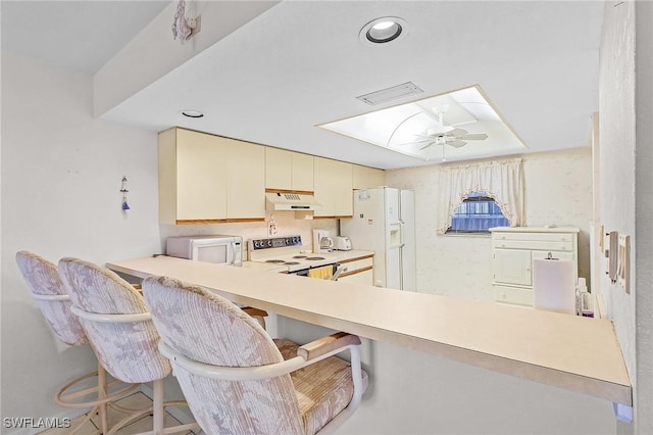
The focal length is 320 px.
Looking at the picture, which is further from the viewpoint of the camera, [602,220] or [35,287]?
[35,287]

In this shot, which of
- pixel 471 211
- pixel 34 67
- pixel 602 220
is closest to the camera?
pixel 602 220

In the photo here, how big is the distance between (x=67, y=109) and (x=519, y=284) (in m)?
4.49

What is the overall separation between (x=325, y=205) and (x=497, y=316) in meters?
3.12

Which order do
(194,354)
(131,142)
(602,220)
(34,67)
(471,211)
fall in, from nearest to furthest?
(194,354)
(602,220)
(34,67)
(131,142)
(471,211)

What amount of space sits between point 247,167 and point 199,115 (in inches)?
33.5

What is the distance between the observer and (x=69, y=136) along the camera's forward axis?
7.48 feet

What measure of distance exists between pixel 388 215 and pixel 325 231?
86 centimetres

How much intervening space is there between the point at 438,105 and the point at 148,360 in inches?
128

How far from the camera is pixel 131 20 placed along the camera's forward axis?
1806 millimetres

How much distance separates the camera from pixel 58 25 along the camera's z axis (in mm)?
1816

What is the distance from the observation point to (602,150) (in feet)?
4.17

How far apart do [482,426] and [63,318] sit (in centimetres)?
195

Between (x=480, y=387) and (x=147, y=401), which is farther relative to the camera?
(x=147, y=401)

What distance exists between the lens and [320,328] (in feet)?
4.70

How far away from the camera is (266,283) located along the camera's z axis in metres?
1.56

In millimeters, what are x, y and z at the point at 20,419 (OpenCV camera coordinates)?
(-1926, 1270, 2029)

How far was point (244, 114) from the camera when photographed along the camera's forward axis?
2.31m

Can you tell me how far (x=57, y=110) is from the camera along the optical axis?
7.30 ft

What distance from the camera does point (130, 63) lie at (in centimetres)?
200

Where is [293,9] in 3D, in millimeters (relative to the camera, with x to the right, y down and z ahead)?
(-119, -747, 1158)

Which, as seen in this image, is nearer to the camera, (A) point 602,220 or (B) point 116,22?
(A) point 602,220

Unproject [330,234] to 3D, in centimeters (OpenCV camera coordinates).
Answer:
(5, 24, 461)
